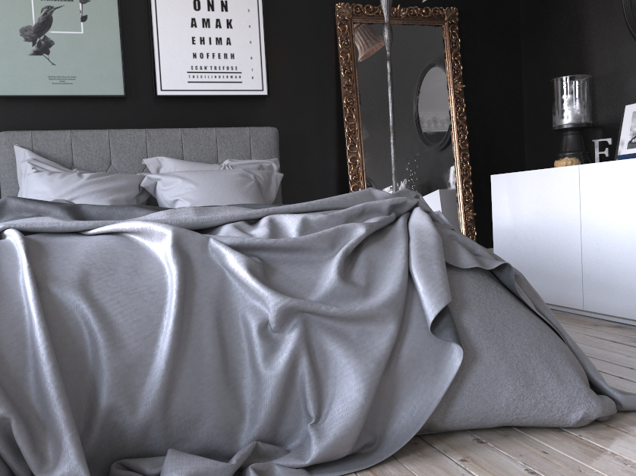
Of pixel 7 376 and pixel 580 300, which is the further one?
pixel 580 300

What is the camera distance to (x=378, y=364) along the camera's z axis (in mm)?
1910

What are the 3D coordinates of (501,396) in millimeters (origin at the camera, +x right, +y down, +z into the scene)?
(547, 473, 2005)

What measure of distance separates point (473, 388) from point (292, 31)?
348 cm

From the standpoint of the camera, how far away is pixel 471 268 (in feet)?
7.35

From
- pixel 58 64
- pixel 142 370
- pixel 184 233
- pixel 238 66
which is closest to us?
pixel 142 370

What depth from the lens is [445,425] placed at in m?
2.00

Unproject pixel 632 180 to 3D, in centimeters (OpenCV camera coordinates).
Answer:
(162, -29, 348)

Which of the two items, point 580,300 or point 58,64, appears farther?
point 58,64

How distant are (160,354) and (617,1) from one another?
13.0 ft

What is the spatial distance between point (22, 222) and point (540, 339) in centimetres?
175

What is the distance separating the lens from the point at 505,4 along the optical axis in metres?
5.35

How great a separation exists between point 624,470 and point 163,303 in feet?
4.27

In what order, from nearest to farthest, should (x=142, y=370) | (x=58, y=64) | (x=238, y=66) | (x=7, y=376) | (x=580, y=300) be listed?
(x=7, y=376) → (x=142, y=370) → (x=580, y=300) → (x=58, y=64) → (x=238, y=66)

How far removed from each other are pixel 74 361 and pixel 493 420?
121cm

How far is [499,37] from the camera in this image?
5336 mm

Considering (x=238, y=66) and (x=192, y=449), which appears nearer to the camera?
(x=192, y=449)

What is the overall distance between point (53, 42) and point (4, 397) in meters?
3.32

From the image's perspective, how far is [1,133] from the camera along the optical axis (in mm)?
4151

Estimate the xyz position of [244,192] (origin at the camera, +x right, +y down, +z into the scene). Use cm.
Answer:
(-44, -27, 401)

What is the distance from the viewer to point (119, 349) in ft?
5.85

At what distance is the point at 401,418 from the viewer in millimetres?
1949

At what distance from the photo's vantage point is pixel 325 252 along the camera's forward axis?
2.12 meters
